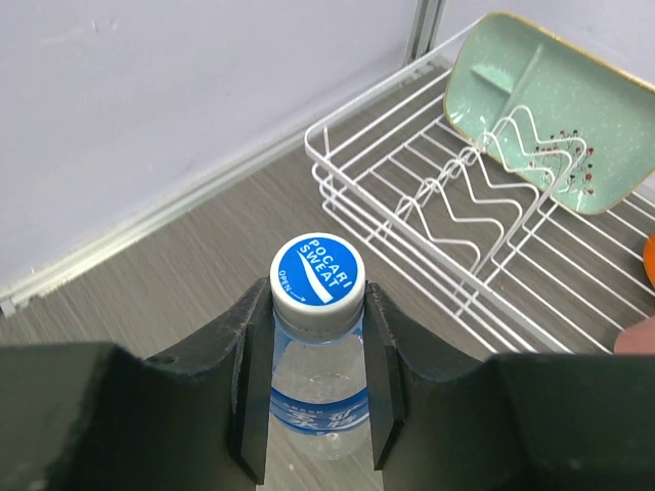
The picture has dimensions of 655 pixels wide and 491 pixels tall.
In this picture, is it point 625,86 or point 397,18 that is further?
point 397,18

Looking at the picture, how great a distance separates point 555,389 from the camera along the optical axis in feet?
0.11

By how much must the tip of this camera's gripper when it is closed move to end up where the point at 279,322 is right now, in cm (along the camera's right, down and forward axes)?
(-1.3, 0.7, -1.9)

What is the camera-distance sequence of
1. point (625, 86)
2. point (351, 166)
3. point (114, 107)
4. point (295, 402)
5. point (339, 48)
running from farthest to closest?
point (339, 48)
point (351, 166)
point (114, 107)
point (625, 86)
point (295, 402)

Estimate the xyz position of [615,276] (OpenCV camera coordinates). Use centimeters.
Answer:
(28.4, 3.1, 39.3)

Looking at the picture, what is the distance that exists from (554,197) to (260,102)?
0.36m

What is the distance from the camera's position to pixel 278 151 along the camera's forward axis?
0.48m

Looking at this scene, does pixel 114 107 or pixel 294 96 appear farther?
pixel 294 96

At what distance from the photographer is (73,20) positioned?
0.31m

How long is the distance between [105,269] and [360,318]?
352 millimetres

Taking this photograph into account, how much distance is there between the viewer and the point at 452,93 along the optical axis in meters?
0.46

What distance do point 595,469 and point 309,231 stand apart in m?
0.40

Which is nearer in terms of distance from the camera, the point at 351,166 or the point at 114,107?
the point at 114,107

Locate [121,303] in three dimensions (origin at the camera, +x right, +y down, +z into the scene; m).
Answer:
(-0.198, 0.056, 0.379)

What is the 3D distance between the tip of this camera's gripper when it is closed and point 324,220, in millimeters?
285

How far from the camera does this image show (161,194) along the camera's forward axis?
1.607 ft

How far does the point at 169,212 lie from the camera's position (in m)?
0.44

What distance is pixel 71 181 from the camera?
40.2cm

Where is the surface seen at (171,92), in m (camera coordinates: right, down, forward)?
(-0.162, -0.157, 0.410)

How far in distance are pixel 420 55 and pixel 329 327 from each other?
617 millimetres

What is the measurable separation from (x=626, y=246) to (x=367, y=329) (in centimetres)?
41.0

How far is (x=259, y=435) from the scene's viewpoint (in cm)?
10.7

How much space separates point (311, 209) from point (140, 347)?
0.21m

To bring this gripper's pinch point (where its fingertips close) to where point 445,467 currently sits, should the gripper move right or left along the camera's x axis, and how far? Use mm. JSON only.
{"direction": "right", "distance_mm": 19}

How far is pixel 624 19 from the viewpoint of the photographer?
16.58 inches

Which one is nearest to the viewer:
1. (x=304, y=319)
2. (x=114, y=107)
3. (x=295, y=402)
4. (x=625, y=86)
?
(x=304, y=319)

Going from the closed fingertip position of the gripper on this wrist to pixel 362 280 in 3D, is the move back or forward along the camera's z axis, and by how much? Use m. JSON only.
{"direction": "back", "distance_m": 0.027}
